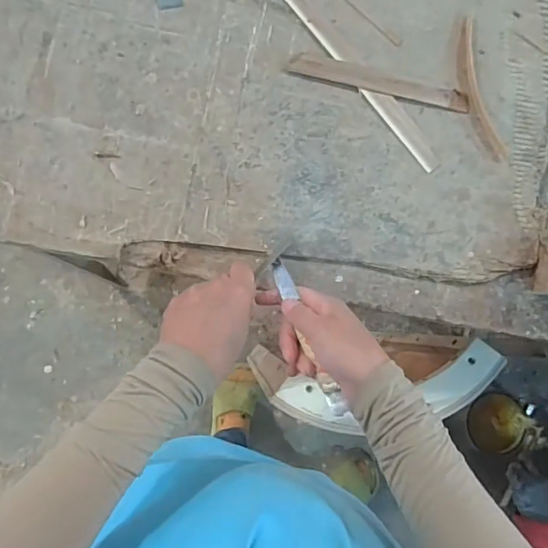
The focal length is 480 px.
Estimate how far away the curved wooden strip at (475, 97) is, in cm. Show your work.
Opposite edges: (463, 19), (500, 161)
Real size ≈ 15.8 cm
Size in pixels = sqrt((500 - 463)^2 + (161 - 19)^2) = 147 px
Depth = focal length * real size / size in pixels = 480 * 15.8 / 147 = 51.6 cm
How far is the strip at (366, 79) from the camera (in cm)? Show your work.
Opposite edges: (288, 61), (468, 103)
Real size ≈ 19.4 cm
Size in pixels = sqrt((468 - 288)^2 + (103 - 61)^2) = 185 px
Depth = focal length * real size / size in pixels = 480 * 19.4 / 185 = 50.3 cm
